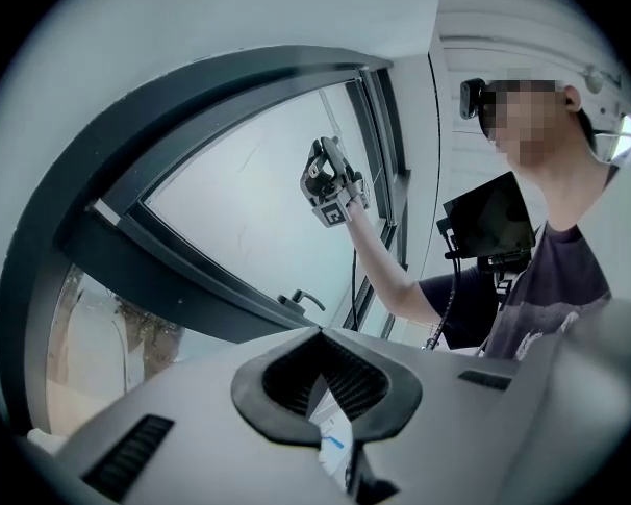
[request] Which is nearest the camera out of the spot at pixel (213,299) and the spot at pixel (430,262)? Return JSON.
[reply] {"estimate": "spot at pixel (213,299)"}
[request] Which is nearest the camera out of the spot at pixel (314,134) and the spot at pixel (252,319)? Return JSON.
[reply] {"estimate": "spot at pixel (252,319)"}
[request] Which is nearest the camera out of the spot at pixel (229,126) and the spot at pixel (335,122)? Return JSON.
[reply] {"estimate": "spot at pixel (229,126)"}
[request] Depth to the spot at pixel (277,179), please. I need it in inches. Return JSON.
[reply] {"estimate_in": 13.2}
[request] Not the pixel distance, the real one: how far is the spot at pixel (229,126) from the spot at pixel (252,319), in inches? Return JSON.
[reply] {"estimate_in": 13.4}
